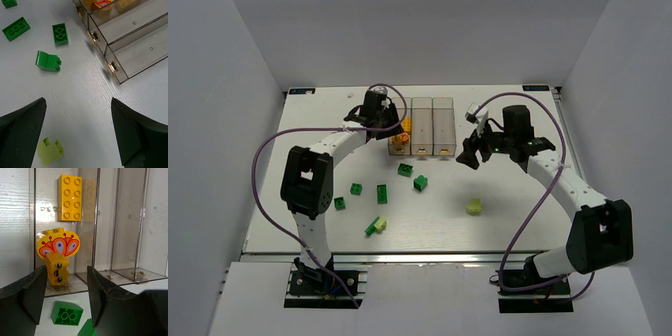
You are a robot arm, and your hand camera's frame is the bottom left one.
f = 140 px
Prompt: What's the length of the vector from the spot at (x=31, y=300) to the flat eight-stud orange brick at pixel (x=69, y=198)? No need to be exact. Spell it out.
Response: one hundred fifty-six millimetres

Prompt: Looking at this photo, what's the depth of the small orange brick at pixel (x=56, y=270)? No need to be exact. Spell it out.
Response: one hundred sixty-five millimetres

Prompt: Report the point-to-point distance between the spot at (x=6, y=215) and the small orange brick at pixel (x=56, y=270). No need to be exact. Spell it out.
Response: one hundred eight millimetres

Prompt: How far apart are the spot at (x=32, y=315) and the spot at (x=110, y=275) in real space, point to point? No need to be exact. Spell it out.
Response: one hundred eighty millimetres

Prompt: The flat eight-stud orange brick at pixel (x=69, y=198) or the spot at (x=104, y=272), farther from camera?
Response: the spot at (x=104, y=272)

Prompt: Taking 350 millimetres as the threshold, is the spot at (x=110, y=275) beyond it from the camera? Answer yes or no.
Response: no

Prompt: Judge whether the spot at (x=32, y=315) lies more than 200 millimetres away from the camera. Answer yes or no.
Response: no

